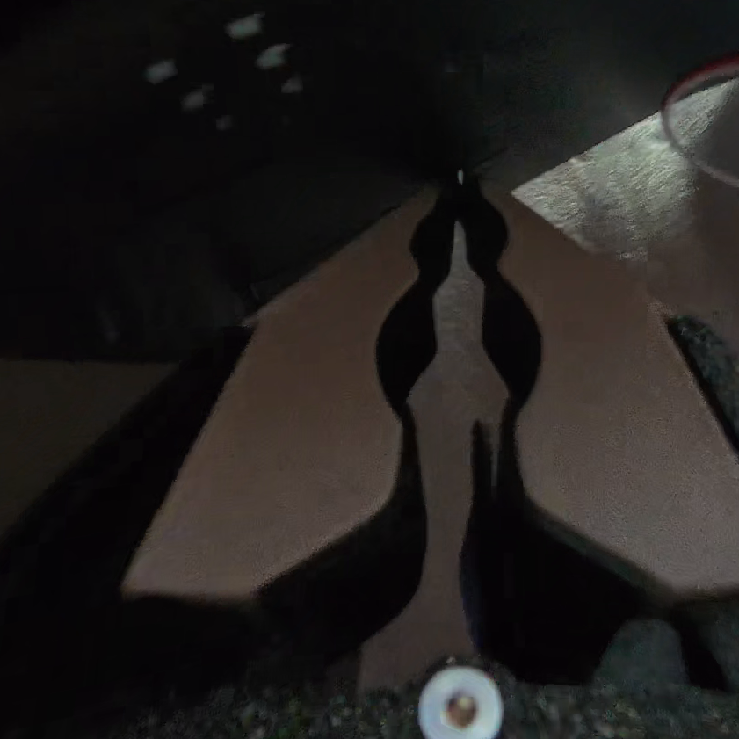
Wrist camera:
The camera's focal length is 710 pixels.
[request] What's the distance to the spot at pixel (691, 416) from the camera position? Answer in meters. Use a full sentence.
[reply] The spot at pixel (691, 416) sits 0.078 m from the camera.
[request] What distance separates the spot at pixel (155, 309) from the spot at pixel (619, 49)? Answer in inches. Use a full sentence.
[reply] Going straight from the spot at pixel (155, 309) to the spot at pixel (619, 49) covers 4.1 in.
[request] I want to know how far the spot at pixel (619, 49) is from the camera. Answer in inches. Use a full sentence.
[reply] The range from the camera to the spot at pixel (619, 49) is 4.7 in.
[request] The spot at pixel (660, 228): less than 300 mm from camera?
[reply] Yes
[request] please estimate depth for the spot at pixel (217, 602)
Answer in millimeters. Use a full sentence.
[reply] In this image, the depth of the spot at pixel (217, 602) is roughly 69 mm.
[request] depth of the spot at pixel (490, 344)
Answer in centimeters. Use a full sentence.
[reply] Relative to the camera, the spot at pixel (490, 344) sits at a depth of 11.0 cm.
